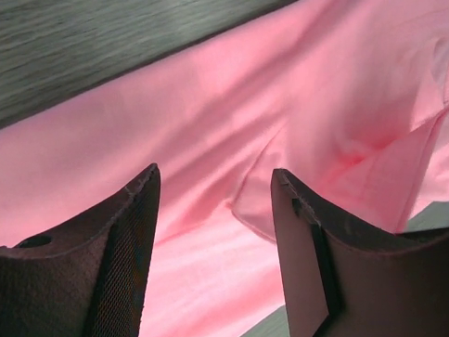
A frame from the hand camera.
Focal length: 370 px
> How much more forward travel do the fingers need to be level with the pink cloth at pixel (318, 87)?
About 7.2 cm
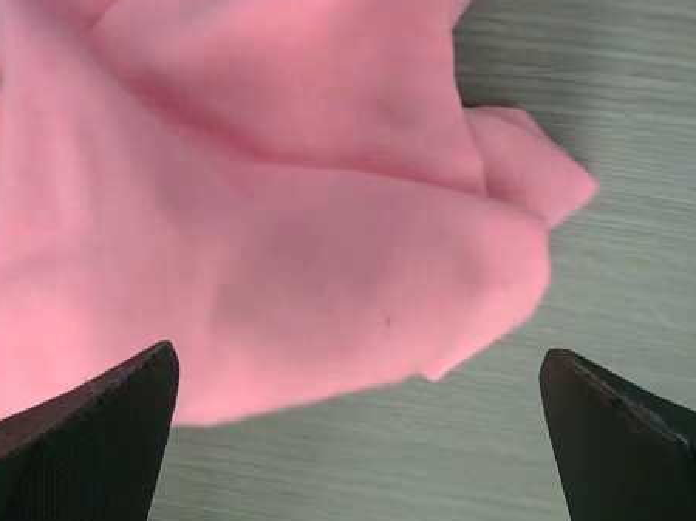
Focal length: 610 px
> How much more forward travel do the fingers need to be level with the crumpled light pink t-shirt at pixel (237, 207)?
About 5.3 cm
